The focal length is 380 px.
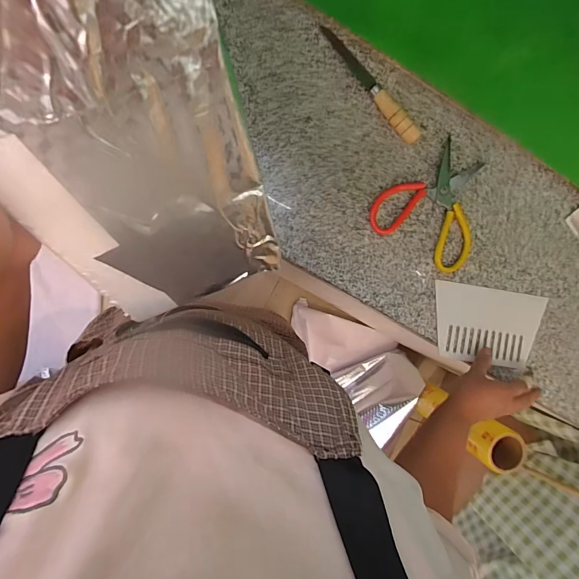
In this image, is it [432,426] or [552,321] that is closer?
[432,426]

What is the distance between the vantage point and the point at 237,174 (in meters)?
0.222

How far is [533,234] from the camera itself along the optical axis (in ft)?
2.020

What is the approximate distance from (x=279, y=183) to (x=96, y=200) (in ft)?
1.234

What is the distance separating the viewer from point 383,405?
1223mm

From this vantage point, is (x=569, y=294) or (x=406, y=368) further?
(x=406, y=368)

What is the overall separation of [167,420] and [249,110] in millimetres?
458

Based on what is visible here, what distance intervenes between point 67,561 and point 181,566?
5.1 cm

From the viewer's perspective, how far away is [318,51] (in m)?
0.547

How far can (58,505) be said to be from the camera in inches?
7.13

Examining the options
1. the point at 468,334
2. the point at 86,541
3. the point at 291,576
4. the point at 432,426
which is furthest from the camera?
the point at 468,334

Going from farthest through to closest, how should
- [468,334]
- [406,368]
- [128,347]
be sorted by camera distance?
[406,368] → [468,334] → [128,347]

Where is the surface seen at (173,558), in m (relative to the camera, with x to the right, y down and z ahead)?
(-0.057, 0.132, 0.184)

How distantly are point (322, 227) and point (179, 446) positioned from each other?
40.1 cm

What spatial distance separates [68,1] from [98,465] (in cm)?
20.6

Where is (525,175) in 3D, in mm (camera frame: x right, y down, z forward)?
(381, -184, 606)

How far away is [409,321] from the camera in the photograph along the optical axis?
582mm

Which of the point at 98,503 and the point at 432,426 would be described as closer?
the point at 98,503

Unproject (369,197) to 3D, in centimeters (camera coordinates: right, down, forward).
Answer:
(12.2, -13.9, 56.7)

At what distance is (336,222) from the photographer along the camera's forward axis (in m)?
0.564

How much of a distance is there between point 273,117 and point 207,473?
0.483m

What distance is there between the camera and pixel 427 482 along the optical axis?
1.599ft

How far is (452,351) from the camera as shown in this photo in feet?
1.934
